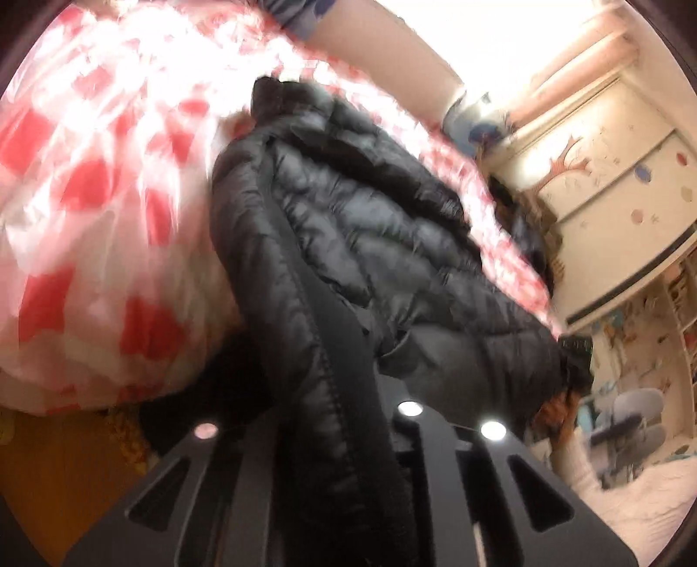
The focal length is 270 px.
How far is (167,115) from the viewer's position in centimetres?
21.0

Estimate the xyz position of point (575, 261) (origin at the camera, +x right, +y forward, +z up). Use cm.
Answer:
(138.9, 121.6, 19.6)

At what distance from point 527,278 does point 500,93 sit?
1.070 meters

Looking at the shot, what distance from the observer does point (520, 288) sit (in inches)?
30.20

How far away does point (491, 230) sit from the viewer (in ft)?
3.128

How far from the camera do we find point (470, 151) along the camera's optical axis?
4.330 feet

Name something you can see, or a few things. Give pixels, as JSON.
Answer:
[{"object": "red-and-white checked cover", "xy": [87, 183]}, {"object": "black quilted puffer jacket", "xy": [370, 244]}]

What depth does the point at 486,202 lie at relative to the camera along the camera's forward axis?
43.16 inches

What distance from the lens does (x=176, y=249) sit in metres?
0.155

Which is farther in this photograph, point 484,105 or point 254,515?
point 484,105

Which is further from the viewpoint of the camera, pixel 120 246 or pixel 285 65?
pixel 285 65

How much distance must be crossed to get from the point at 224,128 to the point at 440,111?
1439 mm

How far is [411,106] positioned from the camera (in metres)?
1.171

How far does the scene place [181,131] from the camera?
0.210 metres

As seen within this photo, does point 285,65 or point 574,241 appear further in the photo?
point 574,241

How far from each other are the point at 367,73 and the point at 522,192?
1167mm

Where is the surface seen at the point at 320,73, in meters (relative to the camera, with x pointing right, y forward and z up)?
(-0.093, 0.636, 0.690)

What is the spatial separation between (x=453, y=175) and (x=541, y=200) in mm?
827
